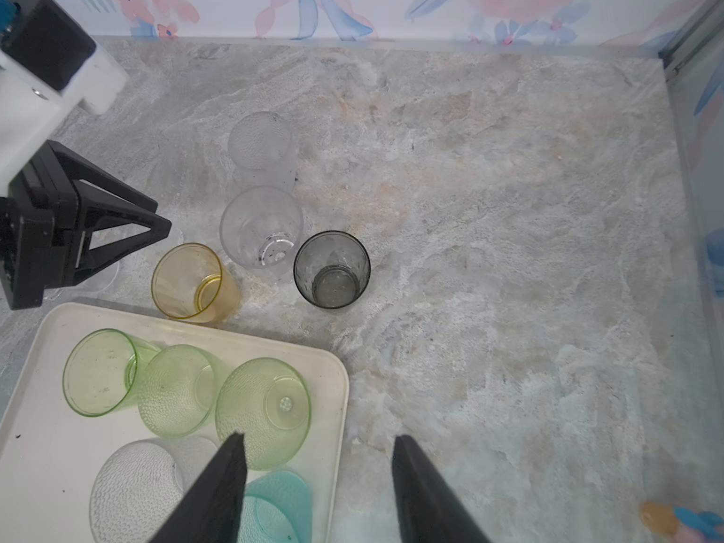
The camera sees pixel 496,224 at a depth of 404 millimeters.
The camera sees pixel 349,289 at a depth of 373 millimeters.
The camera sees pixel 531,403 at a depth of 347 millimeters.
